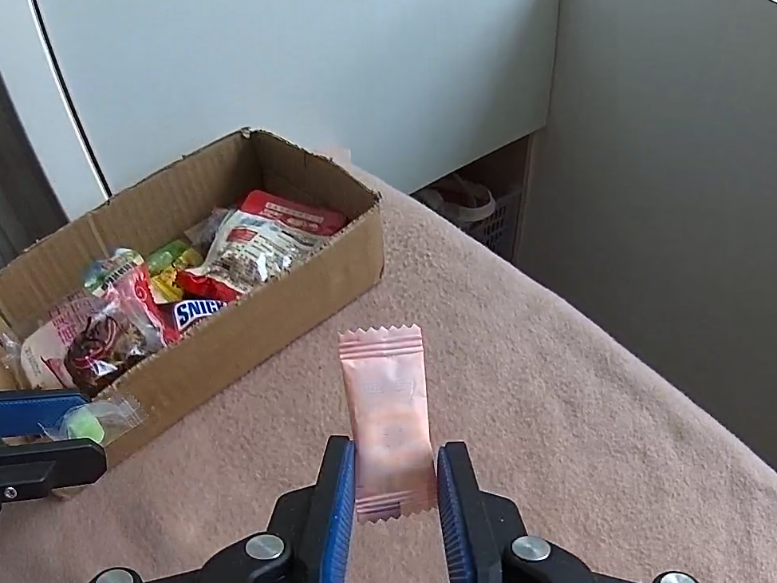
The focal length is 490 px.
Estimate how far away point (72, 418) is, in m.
0.160
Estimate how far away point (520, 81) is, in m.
0.615
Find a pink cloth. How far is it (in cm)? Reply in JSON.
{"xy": [627, 463], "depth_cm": 23.2}
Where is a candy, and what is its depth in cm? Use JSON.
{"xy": [92, 424], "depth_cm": 16.2}
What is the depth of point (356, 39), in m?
0.421
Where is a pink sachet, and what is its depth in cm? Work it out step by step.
Pixel: (388, 400)
Edge pixels: (379, 327), (397, 517)
Apparent size = sqrt((397 - 379)^2 + (517 - 327)^2) = 191 px
True size ≈ 5.3 cm
Depth = focal length * true size / apparent size = 490 * 5.3 / 191 = 13.6 cm
